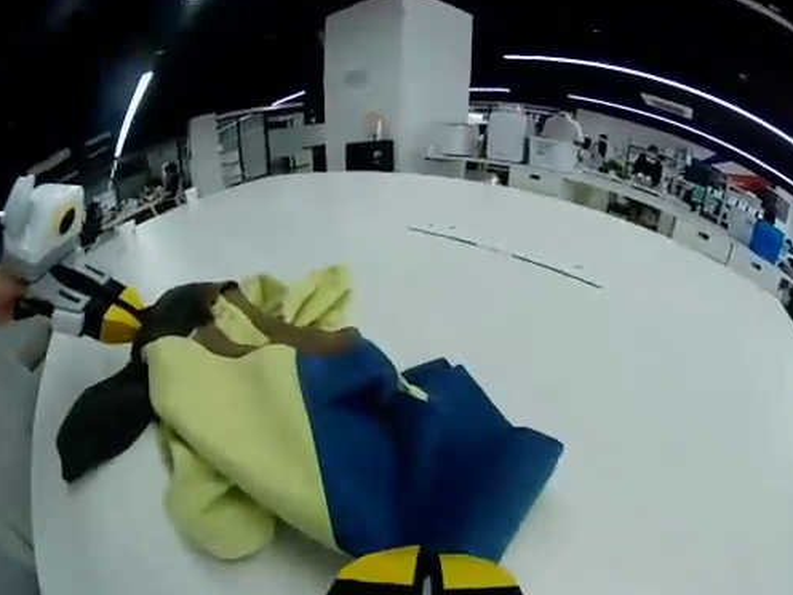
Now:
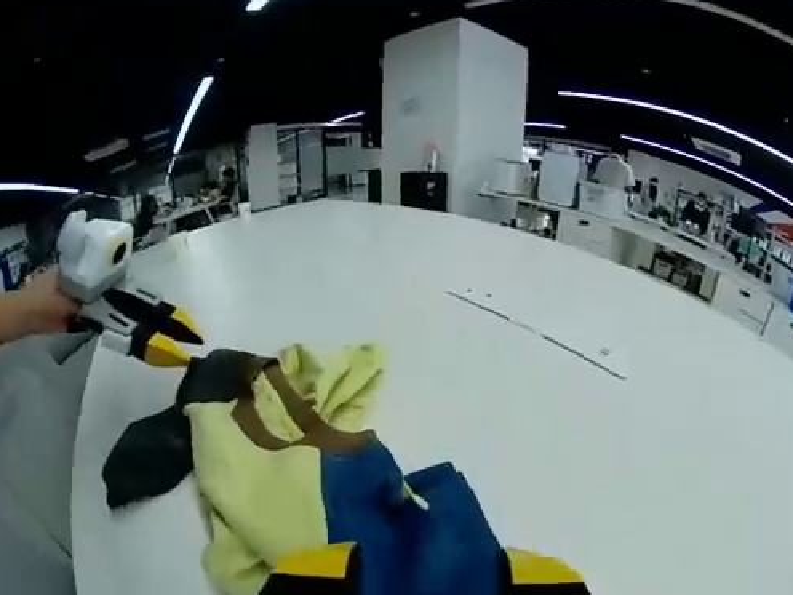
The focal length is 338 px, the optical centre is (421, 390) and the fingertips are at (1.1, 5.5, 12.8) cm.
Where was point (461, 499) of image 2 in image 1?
[464, 389]
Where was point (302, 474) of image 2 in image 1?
[275, 371]
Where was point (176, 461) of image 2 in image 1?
[135, 414]
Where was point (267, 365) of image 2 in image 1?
[225, 288]
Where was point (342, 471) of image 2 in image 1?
[324, 371]
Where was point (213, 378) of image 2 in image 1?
[168, 316]
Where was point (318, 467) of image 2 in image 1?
[294, 362]
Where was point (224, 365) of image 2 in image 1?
[178, 299]
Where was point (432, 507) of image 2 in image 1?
[431, 397]
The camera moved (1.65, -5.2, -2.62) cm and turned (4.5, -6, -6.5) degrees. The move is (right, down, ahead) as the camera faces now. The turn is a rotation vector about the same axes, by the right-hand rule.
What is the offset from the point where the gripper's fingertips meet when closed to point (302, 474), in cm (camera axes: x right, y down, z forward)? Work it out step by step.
Same point in image 1: (275, 371)
Lens distortion: too large to triangulate
Estimated depth ≈ 18.5 cm
Right of the camera ≈ -6.9 cm
Down from the camera ≈ 4.9 cm
Offset = (right, down, depth) - fingertips = (-6.9, 4.9, 18.5) - (1.1, 5.5, 12.8) = (-8.0, -0.6, 5.7) cm
Between the fingers? no
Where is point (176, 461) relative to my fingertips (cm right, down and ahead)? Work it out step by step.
Same point in image 1: (135, 414)
Lens distortion: too large to triangulate
Estimated depth ≈ 21.8 cm
Right of the camera ≈ -19.9 cm
Down from the camera ≈ 5.7 cm
Offset = (right, down, depth) - fingertips = (-19.9, 5.7, 21.8) - (1.1, 5.5, 12.8) = (-21.0, 0.2, 9.0) cm
Between the fingers? no
